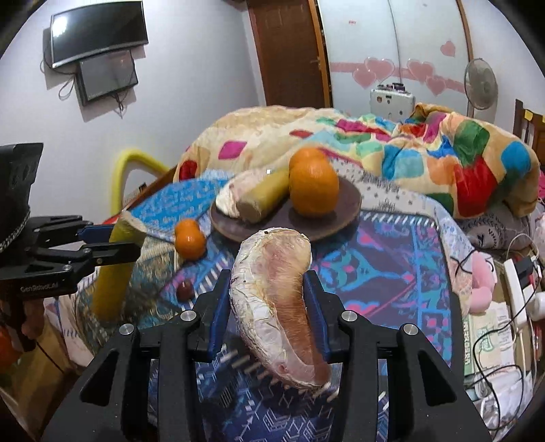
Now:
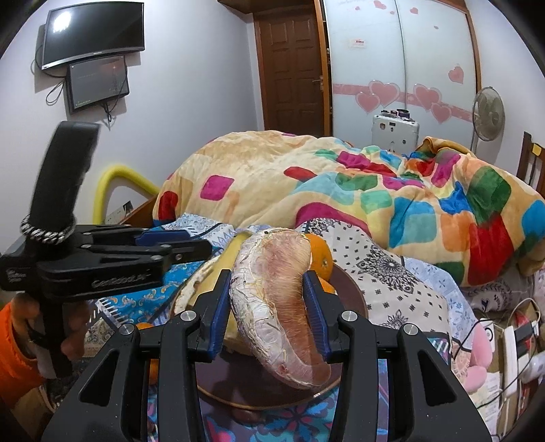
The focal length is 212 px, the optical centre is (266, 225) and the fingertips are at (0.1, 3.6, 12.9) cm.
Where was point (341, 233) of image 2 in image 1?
[339, 166]
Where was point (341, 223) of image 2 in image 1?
[339, 159]
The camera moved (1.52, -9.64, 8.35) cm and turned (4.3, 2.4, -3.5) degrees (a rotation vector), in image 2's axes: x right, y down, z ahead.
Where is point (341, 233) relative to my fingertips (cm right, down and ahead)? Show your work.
In image 1: (339, 166)
Lens distortion: too large to triangulate
Depth ≈ 34.5 cm
Right of the camera ≈ 12.9 cm
Down from the camera ≈ 1.4 cm
From the fingertips = (right, down, depth) - fingertips = (12.9, 1.4, 34.5) - (0.1, 3.6, 12.9) = (12.8, -2.2, 21.6) cm
Between the fingers? no
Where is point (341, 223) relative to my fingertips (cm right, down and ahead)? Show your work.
In image 1: (339, 159)
Lens distortion: too large to triangulate
Depth ≈ 35.6 cm
Right of the camera ≈ 13.2 cm
Down from the camera ≈ -0.3 cm
From the fingertips = (right, down, depth) - fingertips = (13.2, -0.3, 35.6) - (0.1, 3.6, 12.9) = (13.1, -3.9, 22.7) cm
Between the fingers? no
